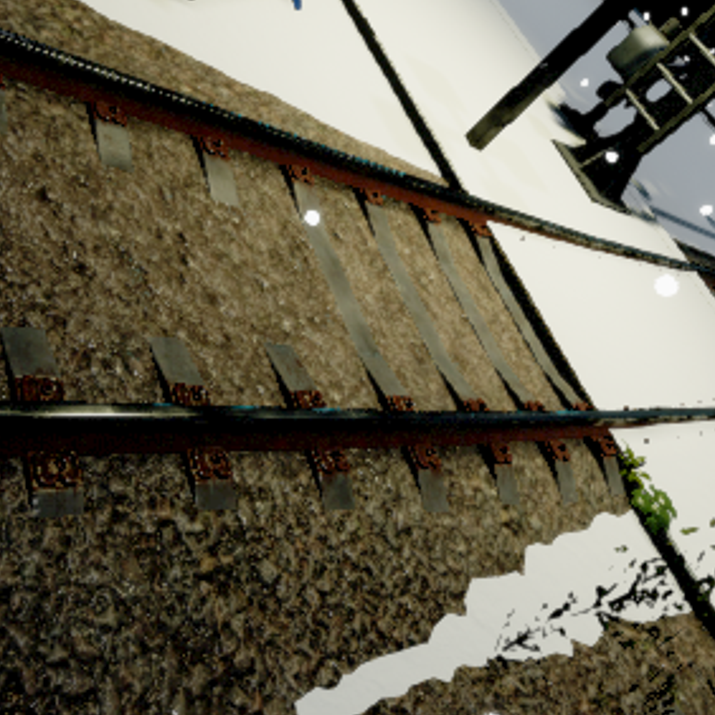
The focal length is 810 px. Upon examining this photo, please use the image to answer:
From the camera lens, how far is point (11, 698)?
261 centimetres

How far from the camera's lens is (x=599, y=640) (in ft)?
16.3

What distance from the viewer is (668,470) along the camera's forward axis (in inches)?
261

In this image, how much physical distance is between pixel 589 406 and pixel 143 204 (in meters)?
3.75

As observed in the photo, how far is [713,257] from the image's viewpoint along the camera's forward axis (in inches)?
548

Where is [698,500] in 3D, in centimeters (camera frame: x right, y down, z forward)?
(272, 109, 670)

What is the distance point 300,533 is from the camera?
3.70 m

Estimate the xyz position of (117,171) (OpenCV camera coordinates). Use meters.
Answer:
(-1.26, -1.00, 4.18)

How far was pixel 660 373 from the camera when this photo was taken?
7.85 meters

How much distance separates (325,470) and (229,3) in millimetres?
4483

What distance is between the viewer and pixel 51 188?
3782 mm

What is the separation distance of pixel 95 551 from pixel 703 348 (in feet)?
26.3

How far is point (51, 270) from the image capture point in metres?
3.52

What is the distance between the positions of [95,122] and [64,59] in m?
0.36

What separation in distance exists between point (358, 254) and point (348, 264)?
21 cm

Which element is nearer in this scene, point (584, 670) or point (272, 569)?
point (272, 569)

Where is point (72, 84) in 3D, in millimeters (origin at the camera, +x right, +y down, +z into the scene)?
(-1524, -1468, 4165)

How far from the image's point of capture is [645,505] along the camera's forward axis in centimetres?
589

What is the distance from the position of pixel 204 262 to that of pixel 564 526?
9.39ft

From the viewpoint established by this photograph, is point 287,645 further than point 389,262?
No

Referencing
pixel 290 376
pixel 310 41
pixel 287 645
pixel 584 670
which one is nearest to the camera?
pixel 287 645

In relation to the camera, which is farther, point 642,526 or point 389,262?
point 642,526

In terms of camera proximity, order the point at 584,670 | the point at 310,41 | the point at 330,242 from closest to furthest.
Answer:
the point at 584,670 → the point at 330,242 → the point at 310,41
